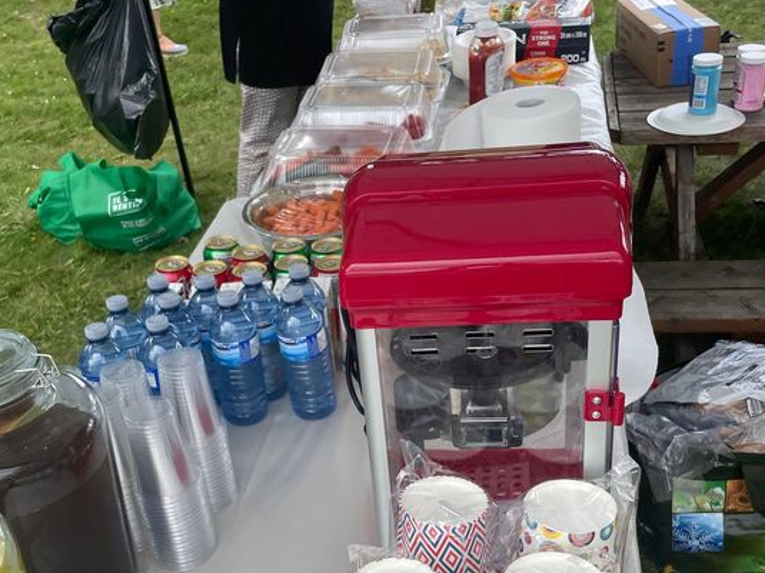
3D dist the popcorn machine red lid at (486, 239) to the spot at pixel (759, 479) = 3.2 feet
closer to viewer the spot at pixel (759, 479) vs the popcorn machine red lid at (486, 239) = The popcorn machine red lid at (486, 239)
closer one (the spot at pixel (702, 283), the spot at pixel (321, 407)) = The spot at pixel (321, 407)
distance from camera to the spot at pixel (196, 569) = 5.5 feet
